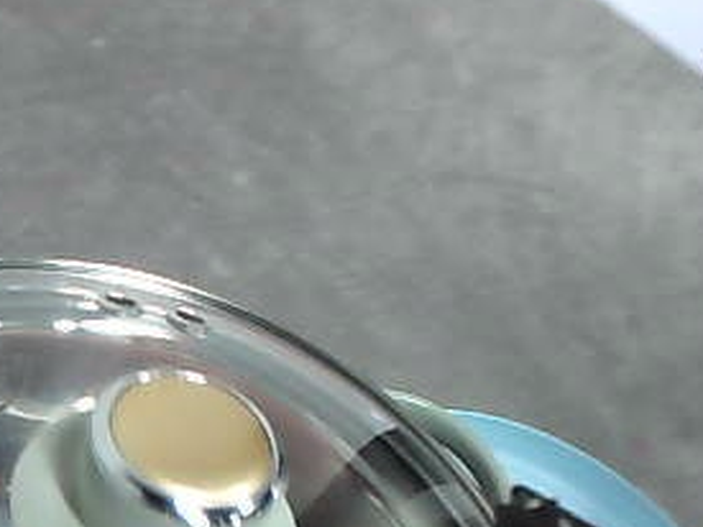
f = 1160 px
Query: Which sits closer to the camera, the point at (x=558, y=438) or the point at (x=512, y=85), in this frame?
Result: The point at (x=558, y=438).
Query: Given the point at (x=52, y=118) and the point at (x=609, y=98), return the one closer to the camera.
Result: The point at (x=52, y=118).
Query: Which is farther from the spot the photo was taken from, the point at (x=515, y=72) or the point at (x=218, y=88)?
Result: The point at (x=515, y=72).
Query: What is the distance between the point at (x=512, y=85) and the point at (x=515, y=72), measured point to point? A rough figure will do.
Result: 2 cm.
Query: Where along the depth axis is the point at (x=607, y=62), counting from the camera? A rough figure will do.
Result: 103 cm.
